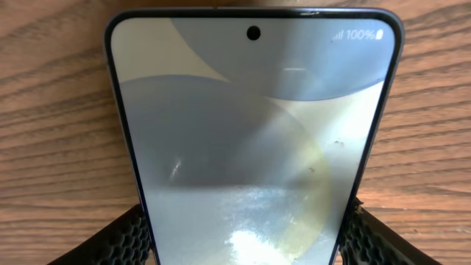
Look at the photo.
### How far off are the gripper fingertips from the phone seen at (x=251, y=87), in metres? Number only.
0.055

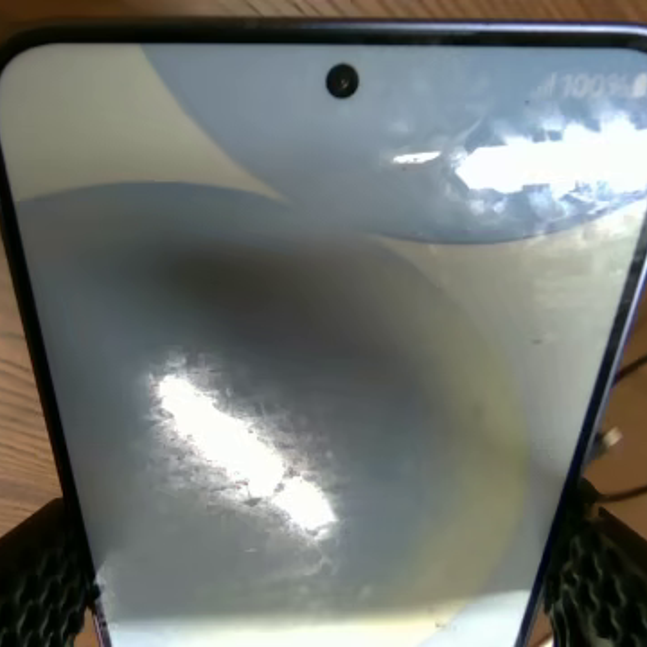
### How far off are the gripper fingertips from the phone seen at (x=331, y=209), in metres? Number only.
0.055

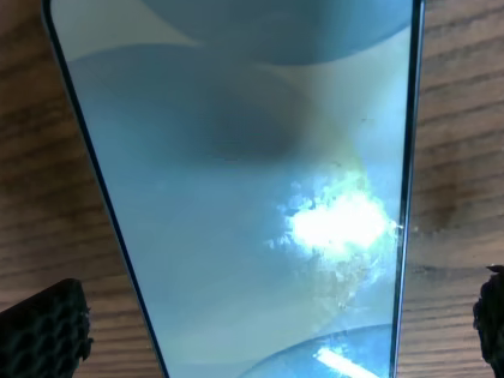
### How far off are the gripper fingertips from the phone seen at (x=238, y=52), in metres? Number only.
0.059

